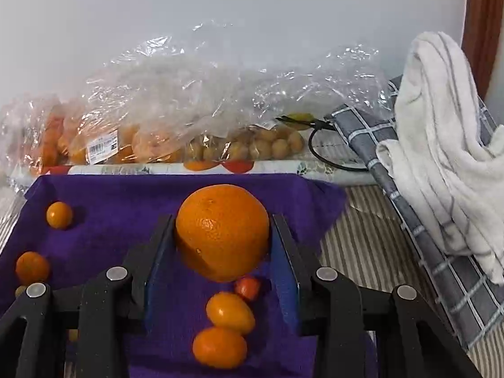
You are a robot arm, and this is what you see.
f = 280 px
Give me the width of the big orange at pixel (x=222, y=223), please. No need to be exact. Tell me briefly. roughly 36 mm
Is the purple towel at pixel (x=118, y=211) nearer to the camera than the big orange at pixel (x=222, y=223), or the other way round? Tell me briefly. Closer: the big orange
The heaped white towel at pixel (x=445, y=189) — depth? No need to be exact. Tell me briefly. About 189 mm from the camera.
